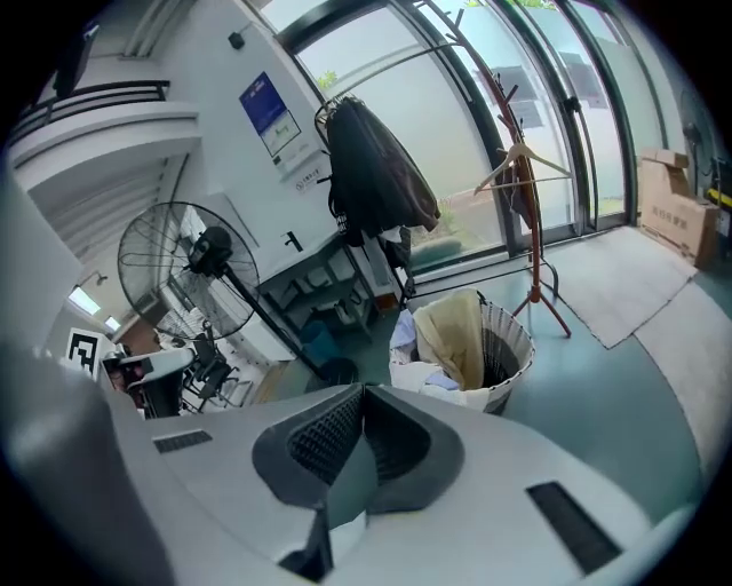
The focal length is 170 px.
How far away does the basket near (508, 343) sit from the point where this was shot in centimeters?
~48.5 centimeters

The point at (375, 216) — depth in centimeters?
~75.8 centimeters

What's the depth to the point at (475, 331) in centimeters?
~57.8 centimeters

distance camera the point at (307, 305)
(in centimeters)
~126.9 centimeters

